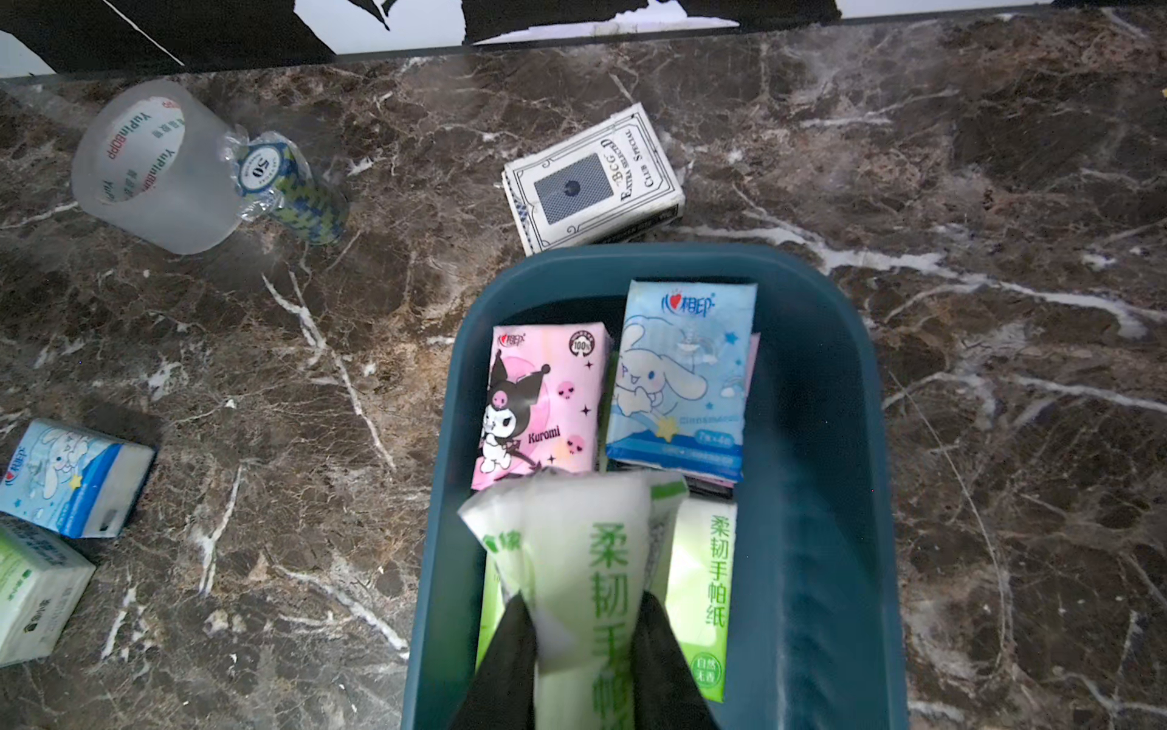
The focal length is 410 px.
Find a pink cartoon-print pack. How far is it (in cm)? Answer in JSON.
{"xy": [543, 405], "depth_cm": 17.1}
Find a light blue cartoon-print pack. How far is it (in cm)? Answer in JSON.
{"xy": [685, 373], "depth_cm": 16.4}
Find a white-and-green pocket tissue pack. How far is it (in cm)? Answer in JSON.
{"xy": [588, 537], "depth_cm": 8.3}
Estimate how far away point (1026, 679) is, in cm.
17.4
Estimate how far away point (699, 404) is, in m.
0.160
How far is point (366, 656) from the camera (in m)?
0.222
